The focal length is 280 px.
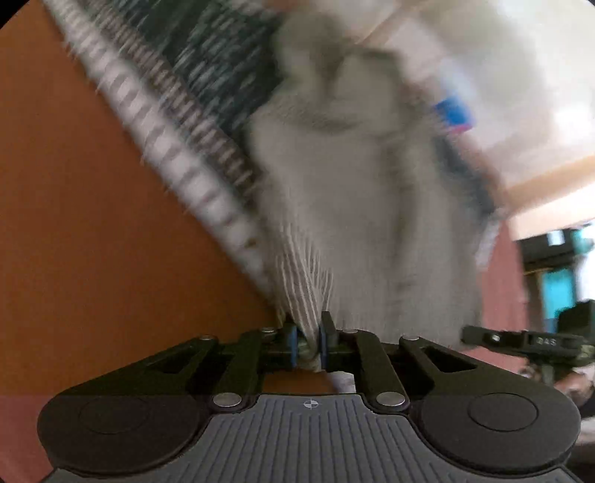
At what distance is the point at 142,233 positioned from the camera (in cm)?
14.9

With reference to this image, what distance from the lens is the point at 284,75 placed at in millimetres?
244

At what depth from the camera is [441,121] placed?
0.50 metres

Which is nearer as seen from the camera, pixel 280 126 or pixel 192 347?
pixel 192 347

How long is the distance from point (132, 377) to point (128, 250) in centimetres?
10.4

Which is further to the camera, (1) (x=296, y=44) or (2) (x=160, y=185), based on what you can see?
(1) (x=296, y=44)

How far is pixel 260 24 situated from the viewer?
248mm

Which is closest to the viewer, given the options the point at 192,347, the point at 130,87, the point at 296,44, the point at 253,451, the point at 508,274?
the point at 253,451

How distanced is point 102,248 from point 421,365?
16.9 centimetres

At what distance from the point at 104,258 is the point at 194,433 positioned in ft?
0.43

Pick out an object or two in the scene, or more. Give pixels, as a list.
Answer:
- grey-green striped shirt (335,193)

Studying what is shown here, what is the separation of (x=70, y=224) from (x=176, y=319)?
9.1 cm

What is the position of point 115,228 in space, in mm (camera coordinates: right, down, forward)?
(-116, -14, 138)

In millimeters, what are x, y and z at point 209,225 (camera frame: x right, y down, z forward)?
(-65, -18, 176)

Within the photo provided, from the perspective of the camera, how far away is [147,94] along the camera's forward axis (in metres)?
0.16

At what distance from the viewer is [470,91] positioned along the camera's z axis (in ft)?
1.61

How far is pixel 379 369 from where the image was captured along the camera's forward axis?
0.07 metres

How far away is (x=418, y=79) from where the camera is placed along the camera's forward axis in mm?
495
